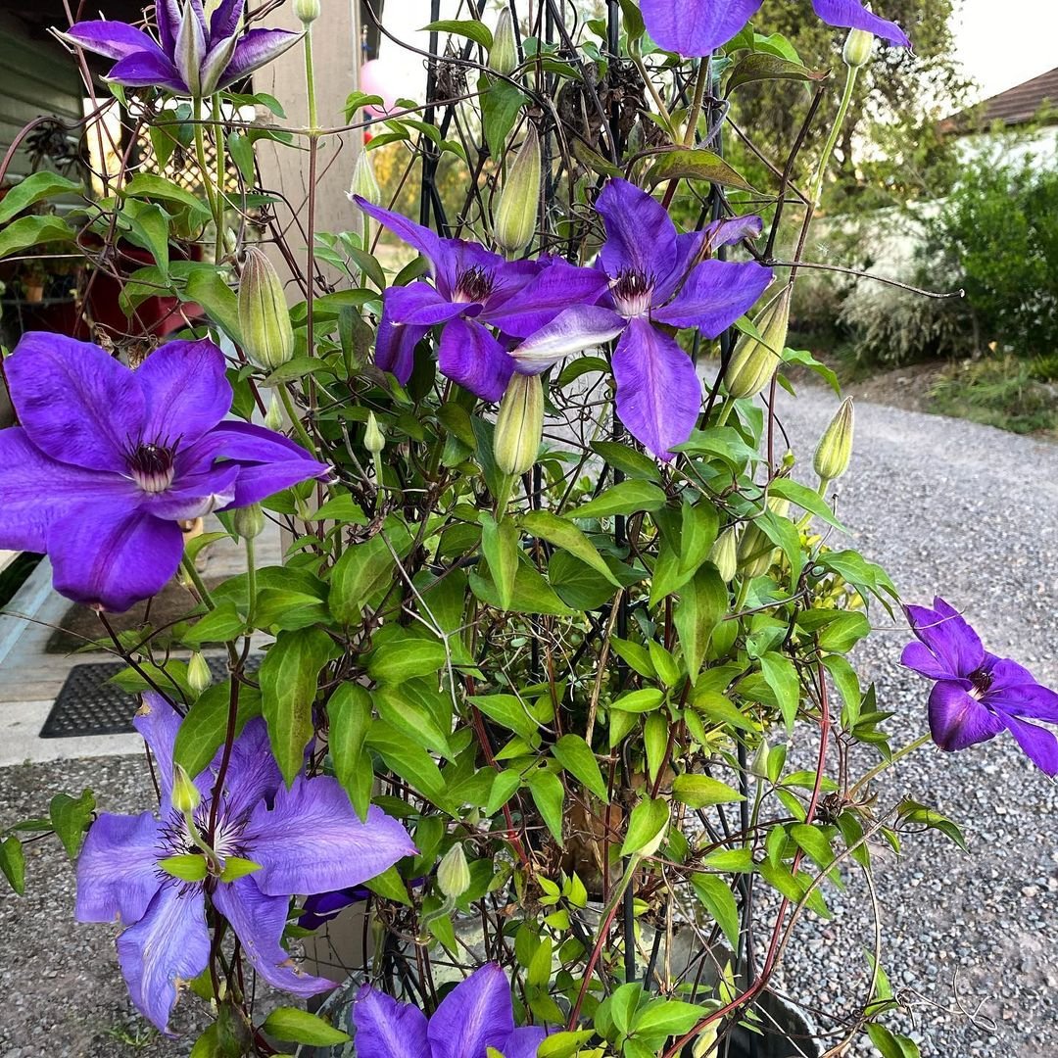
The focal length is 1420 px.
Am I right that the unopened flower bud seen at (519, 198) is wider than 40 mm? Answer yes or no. no
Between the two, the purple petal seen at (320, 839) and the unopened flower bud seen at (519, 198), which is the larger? the purple petal
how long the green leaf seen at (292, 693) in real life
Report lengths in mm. about 63 mm
